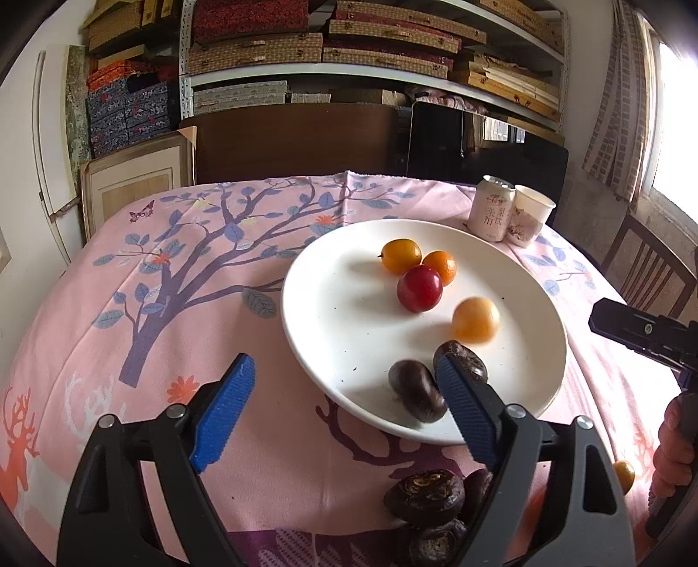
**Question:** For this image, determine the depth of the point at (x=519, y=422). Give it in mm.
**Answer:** 62 mm

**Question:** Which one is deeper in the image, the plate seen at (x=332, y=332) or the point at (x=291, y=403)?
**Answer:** the plate seen at (x=332, y=332)

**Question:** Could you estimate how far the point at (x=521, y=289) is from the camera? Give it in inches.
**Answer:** 9.7 in

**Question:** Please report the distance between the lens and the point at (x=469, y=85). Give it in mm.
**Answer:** 825 mm

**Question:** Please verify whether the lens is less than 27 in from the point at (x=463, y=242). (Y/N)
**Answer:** Y

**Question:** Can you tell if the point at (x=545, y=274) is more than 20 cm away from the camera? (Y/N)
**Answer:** Y

